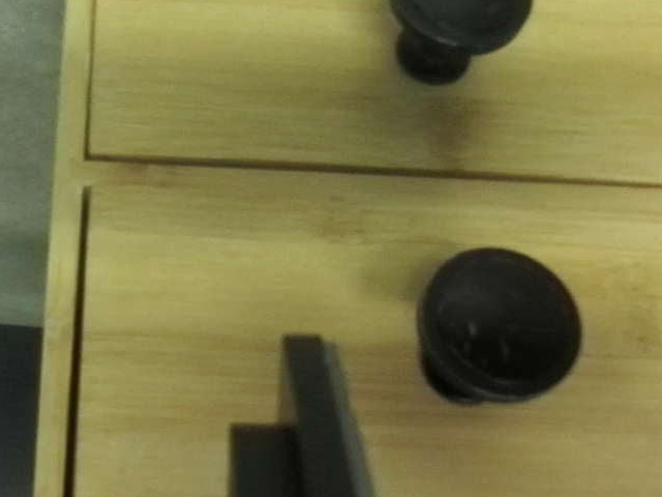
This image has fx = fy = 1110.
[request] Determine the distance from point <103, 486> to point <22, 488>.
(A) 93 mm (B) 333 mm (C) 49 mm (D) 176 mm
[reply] (B)
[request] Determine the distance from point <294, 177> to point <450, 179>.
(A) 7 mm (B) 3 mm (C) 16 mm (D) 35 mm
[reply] (D)
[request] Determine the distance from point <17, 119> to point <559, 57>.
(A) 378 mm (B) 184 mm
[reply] (B)
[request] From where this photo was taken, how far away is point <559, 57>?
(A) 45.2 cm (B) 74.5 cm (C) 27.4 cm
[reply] (C)
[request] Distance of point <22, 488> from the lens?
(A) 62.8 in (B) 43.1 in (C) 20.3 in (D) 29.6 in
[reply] (C)
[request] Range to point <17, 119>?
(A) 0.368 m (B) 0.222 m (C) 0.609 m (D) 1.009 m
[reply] (A)
